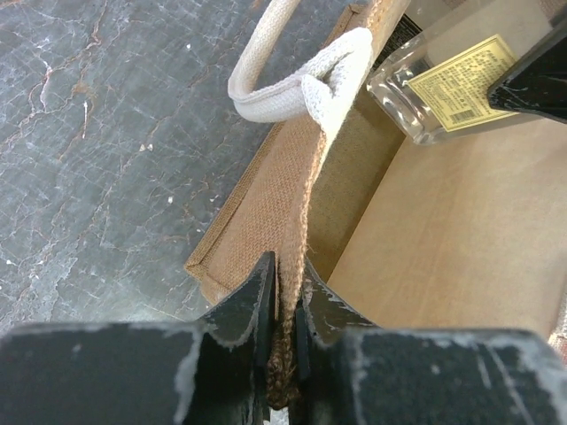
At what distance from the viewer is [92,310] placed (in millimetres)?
296

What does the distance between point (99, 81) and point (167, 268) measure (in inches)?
7.13

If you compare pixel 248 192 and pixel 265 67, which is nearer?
pixel 248 192

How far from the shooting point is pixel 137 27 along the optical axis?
0.322m

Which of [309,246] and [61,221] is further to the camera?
[309,246]

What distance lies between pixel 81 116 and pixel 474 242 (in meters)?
0.336

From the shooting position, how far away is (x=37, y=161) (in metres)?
0.292

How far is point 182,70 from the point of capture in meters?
0.332

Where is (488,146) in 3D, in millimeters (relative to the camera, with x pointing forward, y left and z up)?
(270, -157, 52)

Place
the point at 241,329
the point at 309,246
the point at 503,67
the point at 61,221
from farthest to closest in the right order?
1. the point at 309,246
2. the point at 61,221
3. the point at 503,67
4. the point at 241,329

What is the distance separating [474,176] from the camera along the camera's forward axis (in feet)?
0.873

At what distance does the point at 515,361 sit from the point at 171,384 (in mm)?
32

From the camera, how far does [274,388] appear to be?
0.319 ft

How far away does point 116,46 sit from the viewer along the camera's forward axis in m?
0.316

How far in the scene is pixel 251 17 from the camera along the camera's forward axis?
0.355 meters

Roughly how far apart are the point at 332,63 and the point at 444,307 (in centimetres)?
17.9

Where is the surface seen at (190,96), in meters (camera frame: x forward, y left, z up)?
(0.332, 0.095, 0.111)

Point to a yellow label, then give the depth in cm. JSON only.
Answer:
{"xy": [452, 81], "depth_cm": 21.5}
